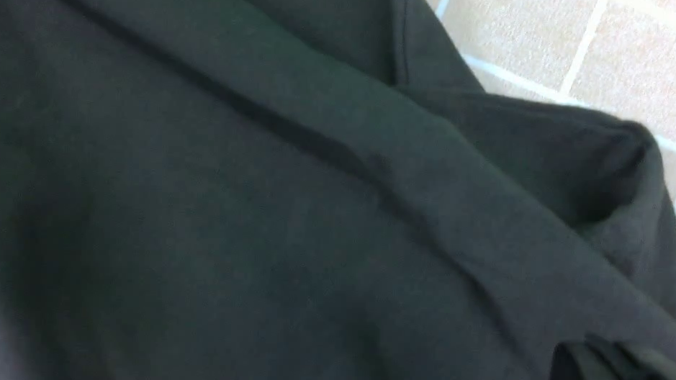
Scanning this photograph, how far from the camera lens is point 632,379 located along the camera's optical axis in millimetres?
101

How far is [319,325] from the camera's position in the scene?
0.625 feet

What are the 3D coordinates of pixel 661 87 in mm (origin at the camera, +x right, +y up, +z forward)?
(109, 35, 222)

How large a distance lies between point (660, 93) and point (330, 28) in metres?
0.113

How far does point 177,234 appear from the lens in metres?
0.194

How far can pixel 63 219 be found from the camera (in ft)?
0.638

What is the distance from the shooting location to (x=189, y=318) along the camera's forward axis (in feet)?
0.618

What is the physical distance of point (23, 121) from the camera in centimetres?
19.9

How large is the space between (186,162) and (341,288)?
6.1cm

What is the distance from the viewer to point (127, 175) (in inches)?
7.79

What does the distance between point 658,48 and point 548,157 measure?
2.34 inches

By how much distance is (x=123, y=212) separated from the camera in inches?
7.70

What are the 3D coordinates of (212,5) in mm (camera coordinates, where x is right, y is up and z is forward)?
(-38, 55, 198)

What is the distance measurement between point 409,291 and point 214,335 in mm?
58

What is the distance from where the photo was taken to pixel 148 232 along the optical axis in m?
0.194

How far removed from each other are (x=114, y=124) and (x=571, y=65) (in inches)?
5.93

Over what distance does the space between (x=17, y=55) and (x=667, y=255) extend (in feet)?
0.682

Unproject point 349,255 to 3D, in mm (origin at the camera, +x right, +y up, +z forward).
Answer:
(3, -20, 196)
